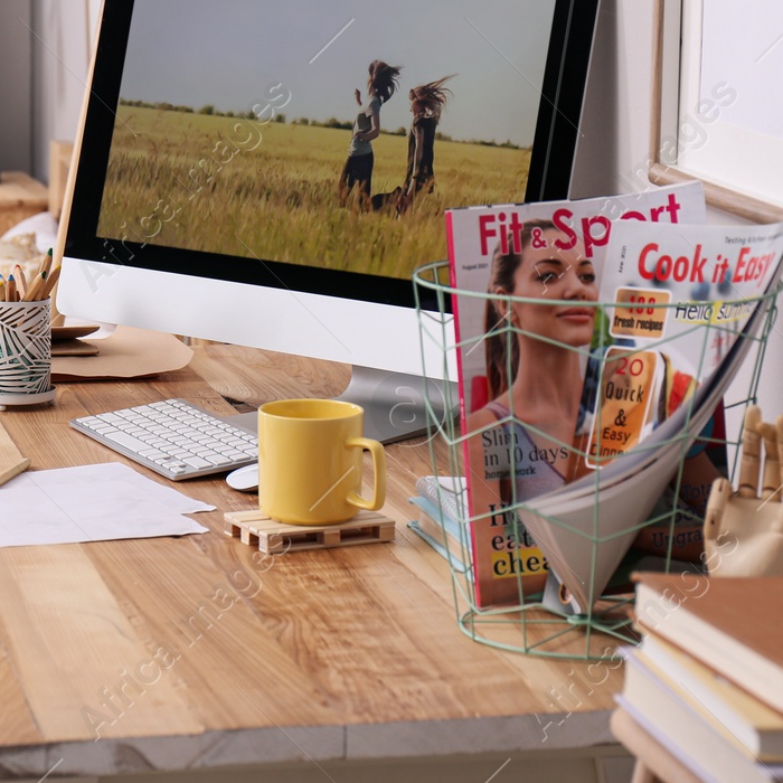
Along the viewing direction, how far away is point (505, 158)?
About 7.1 feet
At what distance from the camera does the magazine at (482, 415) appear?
About 5.8 feet
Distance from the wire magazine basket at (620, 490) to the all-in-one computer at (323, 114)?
About 2.1 feet
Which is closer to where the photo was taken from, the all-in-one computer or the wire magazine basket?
The wire magazine basket
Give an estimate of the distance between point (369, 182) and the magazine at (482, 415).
About 1.6 feet
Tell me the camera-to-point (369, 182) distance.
About 7.3 feet
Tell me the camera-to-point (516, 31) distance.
About 7.1 feet
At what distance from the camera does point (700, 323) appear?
About 5.7 feet
